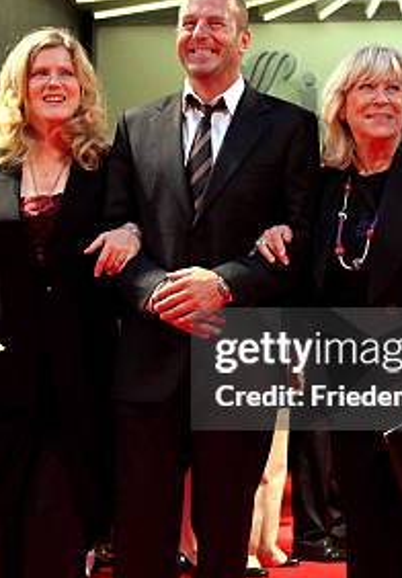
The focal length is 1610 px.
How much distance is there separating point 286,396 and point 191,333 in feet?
0.94

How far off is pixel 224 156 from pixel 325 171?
24 cm

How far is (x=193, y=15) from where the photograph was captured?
3.47 m

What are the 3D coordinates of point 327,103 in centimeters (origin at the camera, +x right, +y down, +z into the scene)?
(28, -41, 350)

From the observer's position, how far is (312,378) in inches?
139

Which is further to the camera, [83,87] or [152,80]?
[152,80]

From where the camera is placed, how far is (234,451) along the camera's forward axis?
11.1 ft

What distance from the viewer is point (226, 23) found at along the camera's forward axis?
3.48m

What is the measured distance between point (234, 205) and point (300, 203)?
144 millimetres

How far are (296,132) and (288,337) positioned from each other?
0.44 metres

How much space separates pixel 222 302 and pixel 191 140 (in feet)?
1.36

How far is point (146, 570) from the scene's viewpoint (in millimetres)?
3393

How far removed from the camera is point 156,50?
14.5 meters

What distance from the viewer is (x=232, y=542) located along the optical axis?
3.39m

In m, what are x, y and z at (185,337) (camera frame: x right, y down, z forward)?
(-0.03, 0.10, 3.38)

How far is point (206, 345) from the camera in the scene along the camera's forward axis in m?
3.38

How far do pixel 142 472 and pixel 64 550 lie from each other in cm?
23

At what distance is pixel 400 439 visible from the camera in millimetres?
3271

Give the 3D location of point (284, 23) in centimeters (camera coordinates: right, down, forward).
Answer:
(74, -237, 1427)

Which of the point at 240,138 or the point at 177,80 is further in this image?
the point at 177,80

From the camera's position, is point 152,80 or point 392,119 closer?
point 392,119
